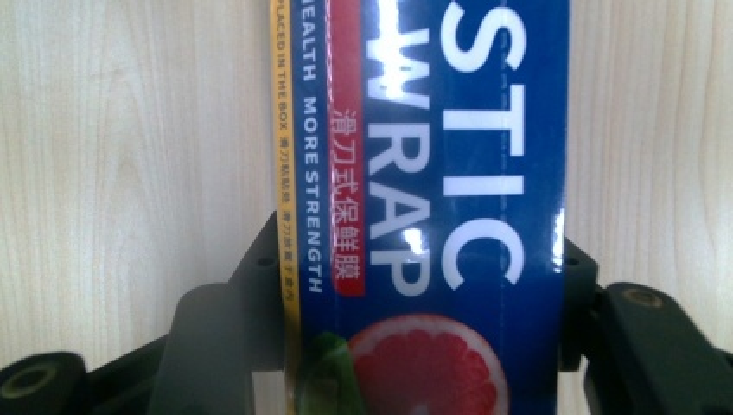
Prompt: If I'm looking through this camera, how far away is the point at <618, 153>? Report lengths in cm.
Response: Approximately 19.1 centimeters

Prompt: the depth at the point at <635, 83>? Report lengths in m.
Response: Approximately 0.189 meters

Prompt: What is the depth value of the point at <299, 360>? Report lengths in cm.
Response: Approximately 7.1 centimeters

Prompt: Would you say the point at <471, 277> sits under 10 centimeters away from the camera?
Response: Yes

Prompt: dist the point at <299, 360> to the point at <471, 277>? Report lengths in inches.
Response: Approximately 1.4 inches

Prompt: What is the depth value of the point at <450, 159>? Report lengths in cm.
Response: Approximately 6.4 centimeters

